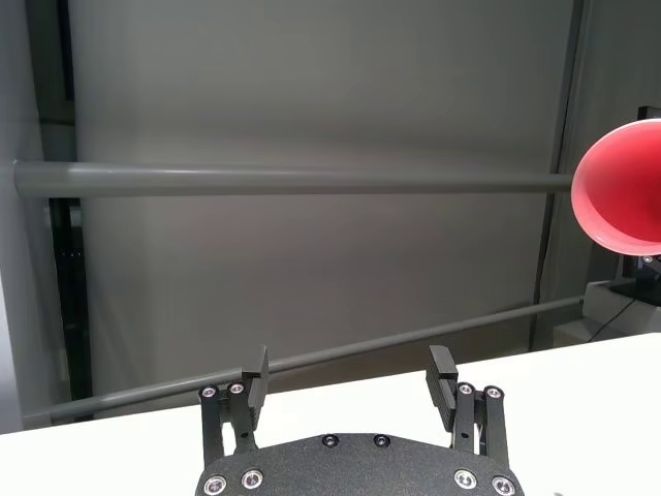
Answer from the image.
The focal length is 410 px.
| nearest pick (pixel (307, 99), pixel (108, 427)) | Pixel (108, 427). |
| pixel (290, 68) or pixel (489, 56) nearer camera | Pixel (290, 68). |
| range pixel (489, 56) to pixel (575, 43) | 0.357 m. |
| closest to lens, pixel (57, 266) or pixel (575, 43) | Pixel (57, 266). |
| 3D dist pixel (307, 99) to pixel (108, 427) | 0.705 m. |
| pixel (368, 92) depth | 0.928 m. |
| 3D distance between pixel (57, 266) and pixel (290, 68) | 0.595 m. |
